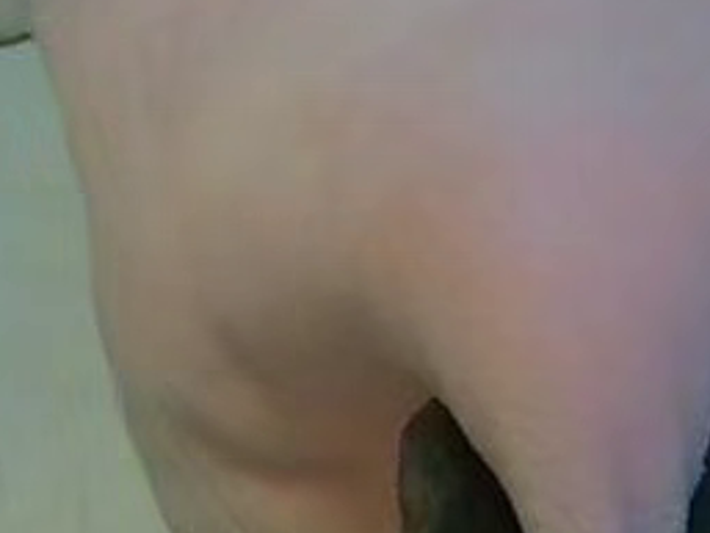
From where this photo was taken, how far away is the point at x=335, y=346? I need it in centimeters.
9.4 cm
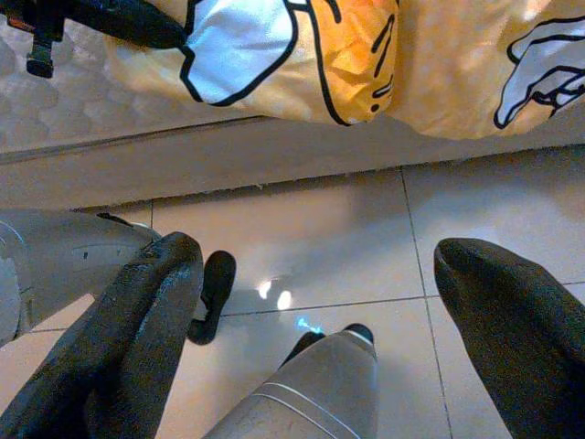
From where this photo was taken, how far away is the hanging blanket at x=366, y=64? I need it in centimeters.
29.7 cm
